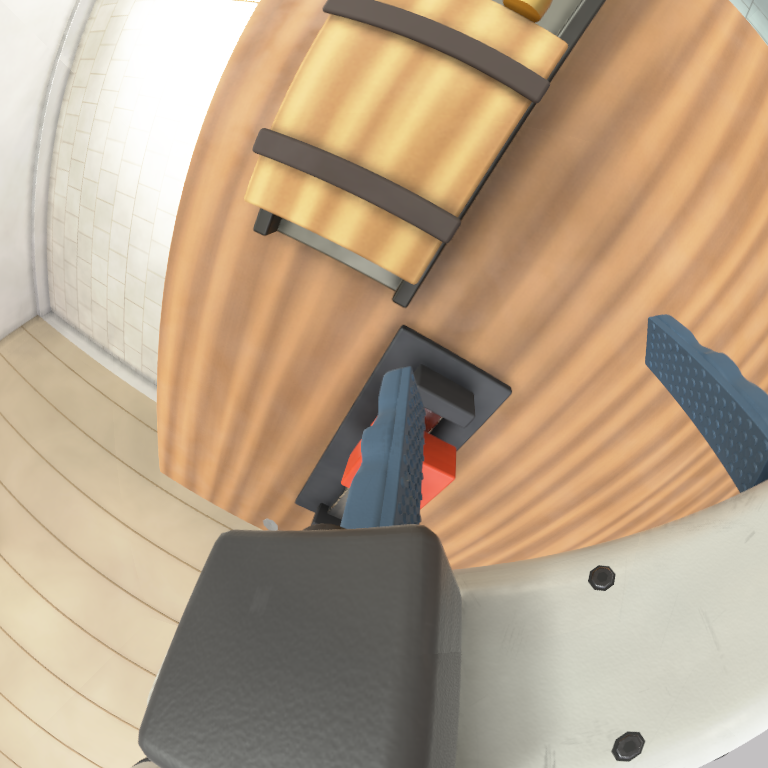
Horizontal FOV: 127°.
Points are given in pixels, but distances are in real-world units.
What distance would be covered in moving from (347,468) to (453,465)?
0.073 m

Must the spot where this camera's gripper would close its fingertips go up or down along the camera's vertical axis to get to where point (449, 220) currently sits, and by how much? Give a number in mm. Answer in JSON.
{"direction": "up", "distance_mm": 65}

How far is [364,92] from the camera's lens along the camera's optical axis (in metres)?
0.101

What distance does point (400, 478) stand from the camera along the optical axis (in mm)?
86

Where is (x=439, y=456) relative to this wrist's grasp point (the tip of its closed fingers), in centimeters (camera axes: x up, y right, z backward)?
(-4.5, 2.2, -8.3)

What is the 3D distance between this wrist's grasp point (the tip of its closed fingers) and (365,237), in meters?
0.067

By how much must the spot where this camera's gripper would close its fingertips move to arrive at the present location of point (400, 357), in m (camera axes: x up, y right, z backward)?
(0.019, -0.003, -0.091)

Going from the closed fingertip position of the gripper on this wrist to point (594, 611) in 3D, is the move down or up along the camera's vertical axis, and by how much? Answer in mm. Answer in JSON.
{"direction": "down", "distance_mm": 30}

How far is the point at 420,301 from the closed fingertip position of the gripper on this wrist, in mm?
92

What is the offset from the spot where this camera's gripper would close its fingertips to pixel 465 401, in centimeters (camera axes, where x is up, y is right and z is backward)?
(-1.0, 3.8, -8.2)

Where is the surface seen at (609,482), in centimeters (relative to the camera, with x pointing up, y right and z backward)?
(-9.4, 21.4, -27.1)

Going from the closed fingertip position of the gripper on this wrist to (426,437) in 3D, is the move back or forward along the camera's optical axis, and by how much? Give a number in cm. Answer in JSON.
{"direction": "forward", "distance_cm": 9.0}

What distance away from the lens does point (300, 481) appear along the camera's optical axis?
0.338 m

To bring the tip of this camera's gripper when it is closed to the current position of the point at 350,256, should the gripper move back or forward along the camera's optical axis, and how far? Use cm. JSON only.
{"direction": "forward", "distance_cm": 5.4}

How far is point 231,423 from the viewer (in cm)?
30.8

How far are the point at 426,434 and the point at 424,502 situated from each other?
0.048 meters

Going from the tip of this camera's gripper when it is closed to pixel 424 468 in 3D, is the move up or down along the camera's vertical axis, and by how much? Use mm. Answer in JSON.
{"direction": "down", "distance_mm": 51}

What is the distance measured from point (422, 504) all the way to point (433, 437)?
49 mm

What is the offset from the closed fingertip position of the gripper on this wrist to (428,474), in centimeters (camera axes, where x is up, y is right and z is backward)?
(-5.6, 1.4, -7.6)

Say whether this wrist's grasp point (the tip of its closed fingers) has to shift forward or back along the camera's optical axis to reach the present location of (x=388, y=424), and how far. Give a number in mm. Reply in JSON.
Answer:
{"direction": "back", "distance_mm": 33}
